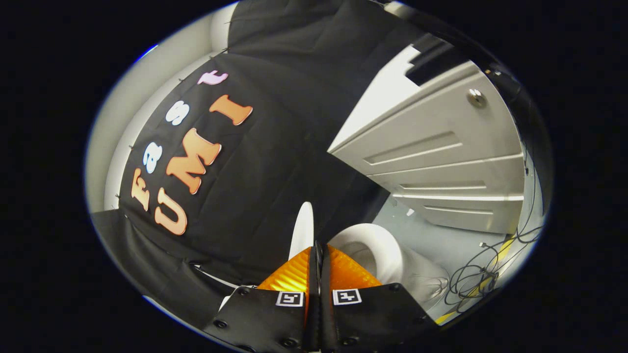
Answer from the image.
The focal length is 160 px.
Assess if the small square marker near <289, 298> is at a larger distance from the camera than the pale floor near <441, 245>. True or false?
False.

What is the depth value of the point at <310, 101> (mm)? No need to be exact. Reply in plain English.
The photo places the point at <310, 101> at a depth of 919 millimetres.

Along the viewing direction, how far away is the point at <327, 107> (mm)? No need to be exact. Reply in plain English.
Seen from the camera, the point at <327, 107> lies at a depth of 946 millimetres.

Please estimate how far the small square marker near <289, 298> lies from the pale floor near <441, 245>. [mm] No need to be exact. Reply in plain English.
The direct distance between the small square marker near <289, 298> and the pale floor near <441, 245> works out to 589 millimetres.

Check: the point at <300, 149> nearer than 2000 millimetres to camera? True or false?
True.

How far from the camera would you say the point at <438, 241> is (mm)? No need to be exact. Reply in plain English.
The photo places the point at <438, 241> at a depth of 425 millimetres.

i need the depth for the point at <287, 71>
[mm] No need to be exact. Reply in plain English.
Measured from the camera, the point at <287, 71> is 857 millimetres away.

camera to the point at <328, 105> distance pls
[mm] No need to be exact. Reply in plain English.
The camera is separated from the point at <328, 105> by 949 millimetres.

